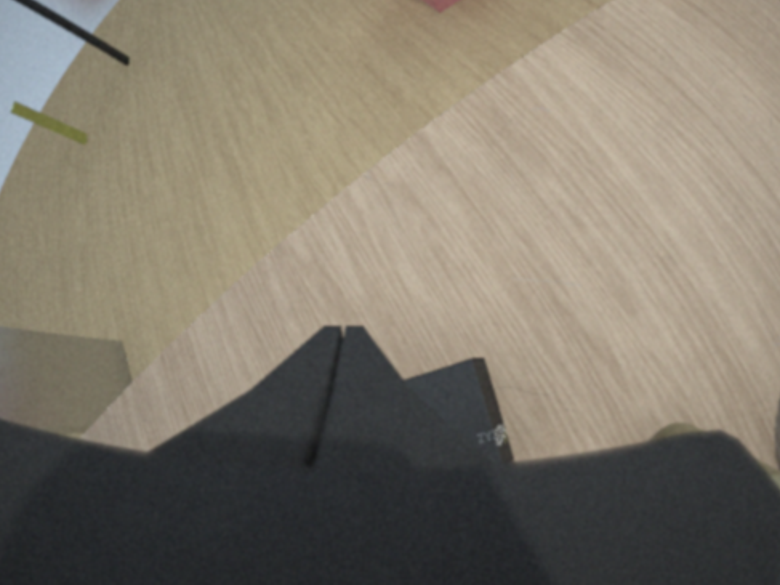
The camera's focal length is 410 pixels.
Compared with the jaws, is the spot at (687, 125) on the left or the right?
Right
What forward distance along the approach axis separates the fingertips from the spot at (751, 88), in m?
0.072 m
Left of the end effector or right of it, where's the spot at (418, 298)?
Right
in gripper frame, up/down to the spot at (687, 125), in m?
Up: 0.065 m
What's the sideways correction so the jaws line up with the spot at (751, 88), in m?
Right: 0.195 m
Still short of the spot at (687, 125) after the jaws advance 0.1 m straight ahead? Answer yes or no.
No
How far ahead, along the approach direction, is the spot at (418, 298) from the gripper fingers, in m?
0.087 m
